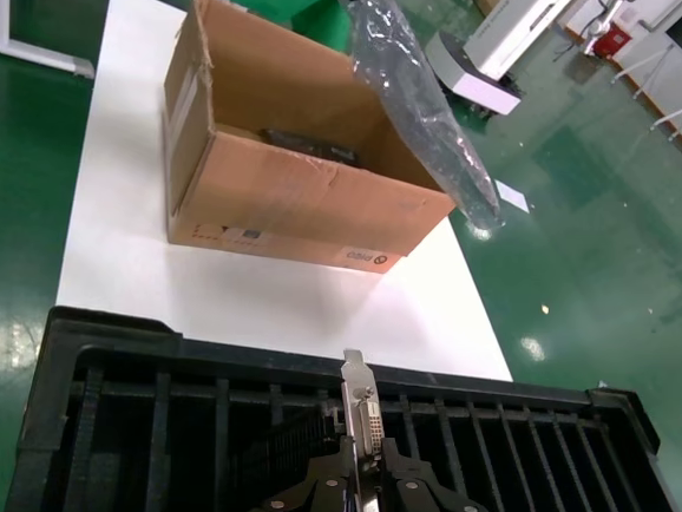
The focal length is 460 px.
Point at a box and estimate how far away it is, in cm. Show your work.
Location: (243, 77)
Endpoints: (293, 259), (323, 47)
Apparent span = √((323 − 293)² + (259 − 47)²) = 214 px
Physical span ≈ 28.4 cm
Depth = focal length × physical span ÷ apparent span = 460 × 28.4 ÷ 214 = 61.0 cm
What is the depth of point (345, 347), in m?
0.56
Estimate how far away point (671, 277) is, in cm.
349.8
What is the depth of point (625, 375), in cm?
232.1
